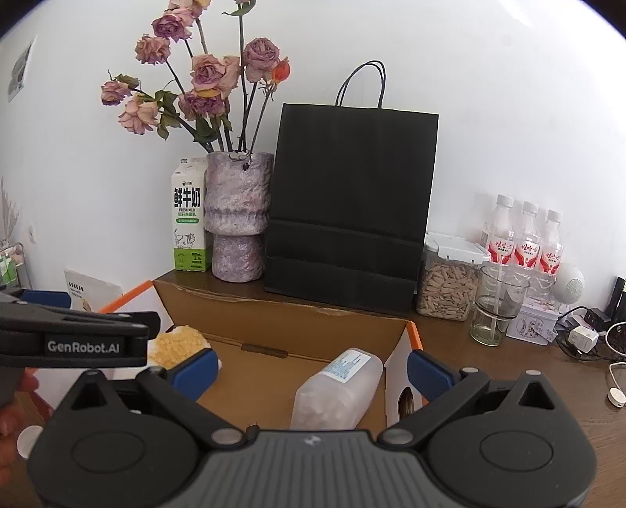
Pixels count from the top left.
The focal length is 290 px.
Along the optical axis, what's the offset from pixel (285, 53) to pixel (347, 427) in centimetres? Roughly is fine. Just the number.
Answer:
-25
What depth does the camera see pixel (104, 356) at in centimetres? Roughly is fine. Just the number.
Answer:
12
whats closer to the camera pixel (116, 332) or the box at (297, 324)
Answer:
pixel (116, 332)
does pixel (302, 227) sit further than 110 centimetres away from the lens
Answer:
No
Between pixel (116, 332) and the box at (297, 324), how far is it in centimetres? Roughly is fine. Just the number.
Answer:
22
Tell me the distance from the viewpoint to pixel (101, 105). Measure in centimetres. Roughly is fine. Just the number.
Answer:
59
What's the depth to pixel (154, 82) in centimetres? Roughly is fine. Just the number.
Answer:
53
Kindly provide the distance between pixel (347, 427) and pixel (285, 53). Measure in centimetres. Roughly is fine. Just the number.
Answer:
63
